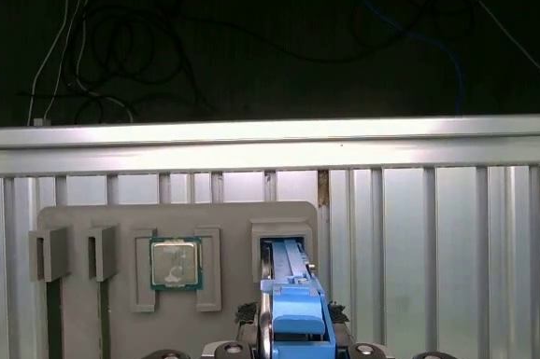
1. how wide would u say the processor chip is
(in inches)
1.4
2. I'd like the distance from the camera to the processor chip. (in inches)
10.1
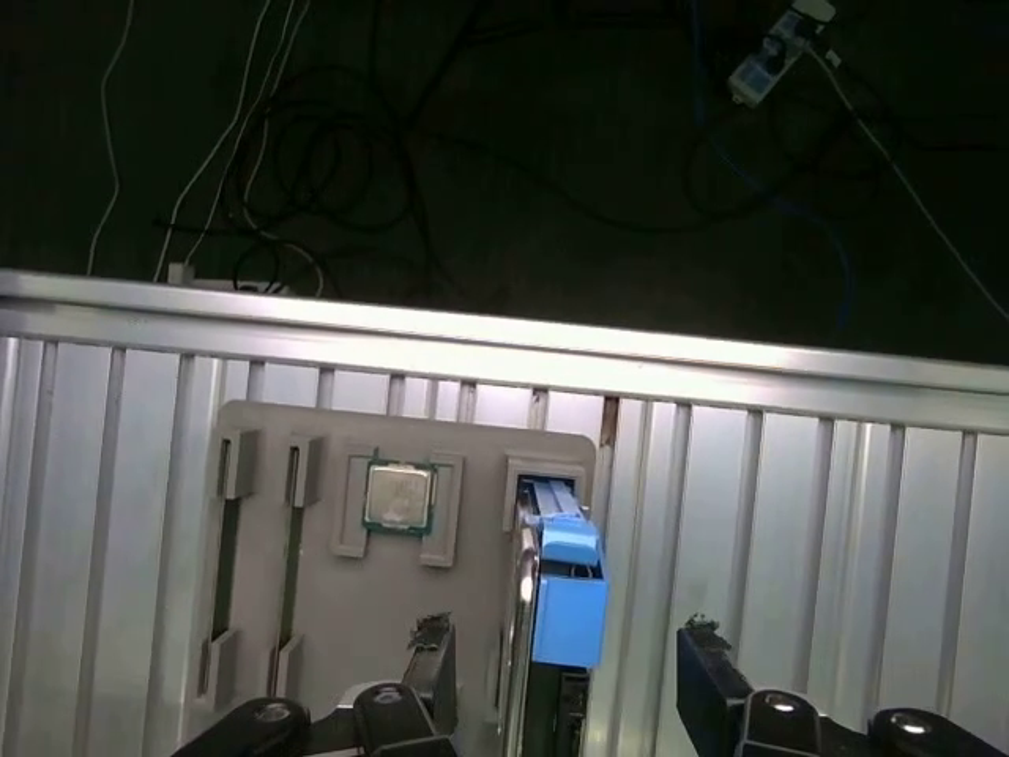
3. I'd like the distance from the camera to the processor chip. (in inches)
12.8
